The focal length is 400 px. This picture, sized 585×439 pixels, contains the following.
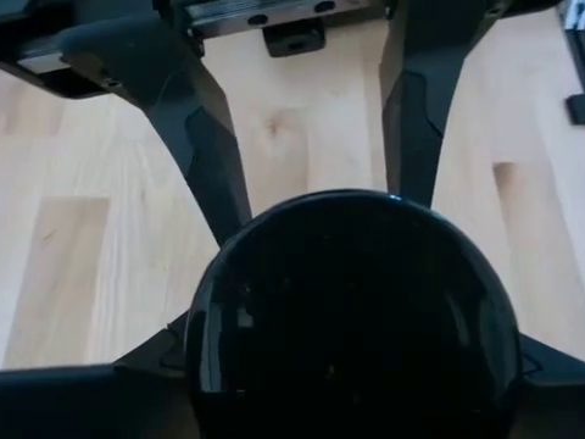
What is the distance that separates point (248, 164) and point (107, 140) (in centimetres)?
11.1

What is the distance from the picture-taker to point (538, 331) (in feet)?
0.84

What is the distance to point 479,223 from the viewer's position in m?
0.28

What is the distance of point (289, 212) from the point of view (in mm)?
71

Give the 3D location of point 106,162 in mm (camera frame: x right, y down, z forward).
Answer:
(-141, -43, 297)

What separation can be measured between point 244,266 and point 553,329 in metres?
0.27

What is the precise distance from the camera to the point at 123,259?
26.7 cm

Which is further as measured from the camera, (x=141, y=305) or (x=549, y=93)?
(x=549, y=93)

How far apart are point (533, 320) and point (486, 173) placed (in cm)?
11.1

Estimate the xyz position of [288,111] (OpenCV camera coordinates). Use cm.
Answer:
(-0.4, -8.7, 32.1)

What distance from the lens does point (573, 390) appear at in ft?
0.16

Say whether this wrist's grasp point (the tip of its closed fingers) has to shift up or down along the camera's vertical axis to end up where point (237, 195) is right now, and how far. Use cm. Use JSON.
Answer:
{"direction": "up", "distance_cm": 2.7}

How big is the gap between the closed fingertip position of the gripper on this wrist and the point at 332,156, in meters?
0.21

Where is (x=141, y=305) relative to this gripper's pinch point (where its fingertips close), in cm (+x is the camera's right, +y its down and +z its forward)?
(-10.7, 3.6, 14.5)

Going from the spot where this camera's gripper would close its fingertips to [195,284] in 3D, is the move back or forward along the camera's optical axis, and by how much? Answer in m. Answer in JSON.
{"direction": "forward", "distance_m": 0.152}

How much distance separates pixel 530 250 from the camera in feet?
0.91

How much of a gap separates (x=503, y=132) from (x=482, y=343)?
0.31m

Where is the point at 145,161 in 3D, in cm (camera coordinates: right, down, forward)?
(-11.1, -4.4, 29.8)

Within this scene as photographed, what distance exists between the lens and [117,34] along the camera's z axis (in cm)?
9.8

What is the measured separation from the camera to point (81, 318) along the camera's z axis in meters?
0.25

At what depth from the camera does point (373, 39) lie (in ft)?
1.17

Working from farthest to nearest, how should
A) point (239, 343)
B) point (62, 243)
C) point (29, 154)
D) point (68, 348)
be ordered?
point (29, 154) > point (62, 243) > point (68, 348) > point (239, 343)

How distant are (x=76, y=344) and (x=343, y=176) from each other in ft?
0.70

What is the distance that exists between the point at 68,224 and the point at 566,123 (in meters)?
0.40

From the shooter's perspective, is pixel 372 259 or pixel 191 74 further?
pixel 191 74

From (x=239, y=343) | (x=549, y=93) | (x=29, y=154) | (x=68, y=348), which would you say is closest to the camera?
(x=239, y=343)

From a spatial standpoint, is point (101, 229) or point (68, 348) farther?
point (101, 229)
